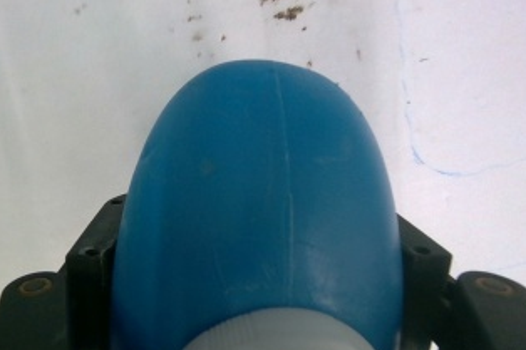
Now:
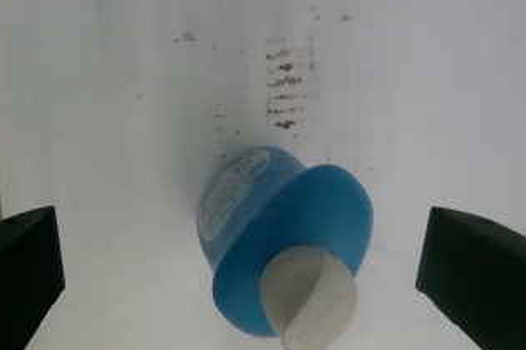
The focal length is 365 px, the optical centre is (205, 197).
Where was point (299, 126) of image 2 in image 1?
[309, 13]
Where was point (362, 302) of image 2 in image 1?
hidden
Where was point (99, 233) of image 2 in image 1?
[63, 211]
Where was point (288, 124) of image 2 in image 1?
[294, 13]
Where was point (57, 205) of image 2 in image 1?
[1, 182]
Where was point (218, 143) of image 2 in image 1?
[199, 58]
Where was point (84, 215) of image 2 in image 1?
[38, 190]
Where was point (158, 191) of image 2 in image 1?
[129, 142]
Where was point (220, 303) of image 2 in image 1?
moved
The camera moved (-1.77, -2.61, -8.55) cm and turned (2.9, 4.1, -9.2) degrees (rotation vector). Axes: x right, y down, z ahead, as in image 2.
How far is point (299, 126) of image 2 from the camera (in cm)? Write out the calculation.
In image 1: (309, 13)
Lens distortion: small
Without the rotation = (309, 13) rotated by (-2.9, -4.1, 9.2) degrees = (305, 55)
Shift in y = 55 - 126 = -71 px
Pixels from centre = 55 - 197 = -142 px
Depth = (focal length * move down - pixels from centre * move ahead) / shift = (365 * (-2.61) - (-142) * (-8.55)) / (-71) = (-952.65 - 1214.1) / (-71) = -2166.75 / (-71) = 30.5 cm
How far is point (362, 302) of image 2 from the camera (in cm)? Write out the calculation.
In image 1: hidden, so can't triangulate
Estimated depth ≈ 33.4 cm
